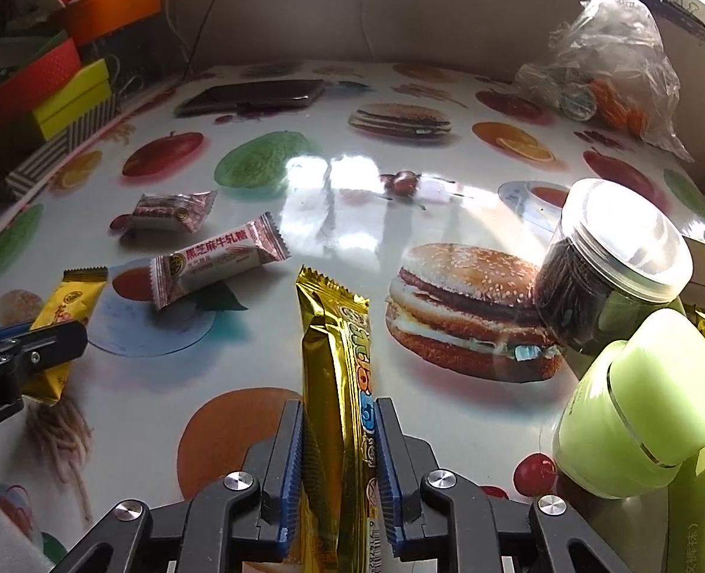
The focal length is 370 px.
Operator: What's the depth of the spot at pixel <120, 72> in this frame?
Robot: 44.5 cm
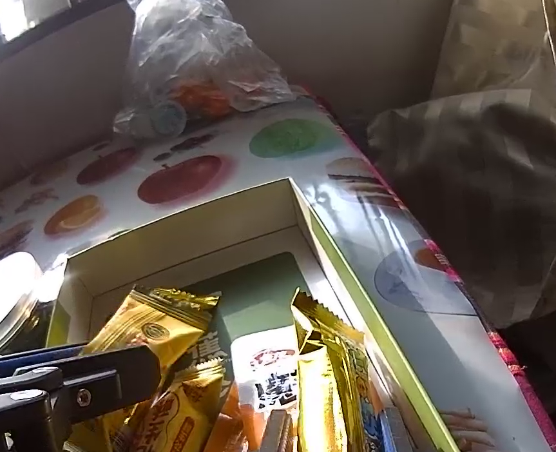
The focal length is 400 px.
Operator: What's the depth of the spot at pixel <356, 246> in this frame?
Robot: 22.7 cm
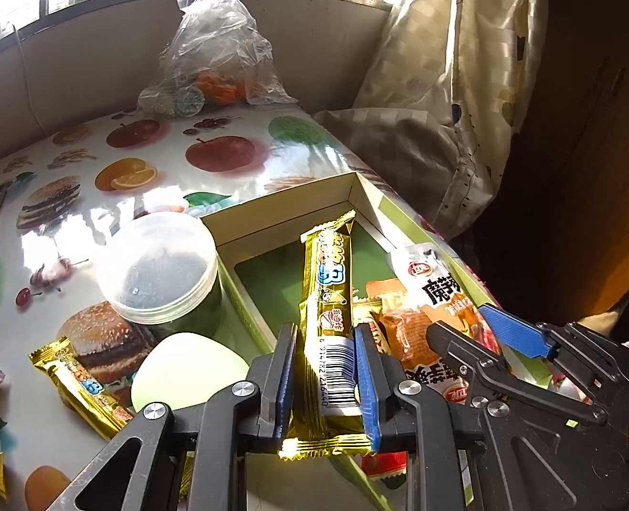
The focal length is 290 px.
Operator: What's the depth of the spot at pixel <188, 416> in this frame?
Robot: 6.9 cm
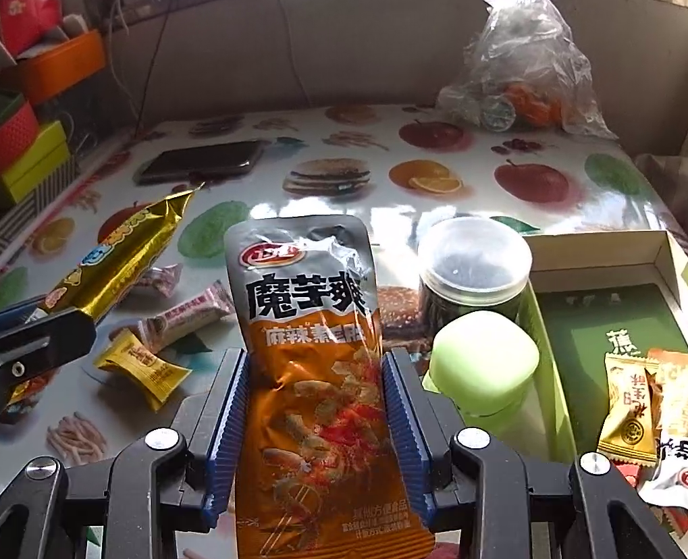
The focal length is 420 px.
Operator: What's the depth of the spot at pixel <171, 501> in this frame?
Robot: 6.5 cm
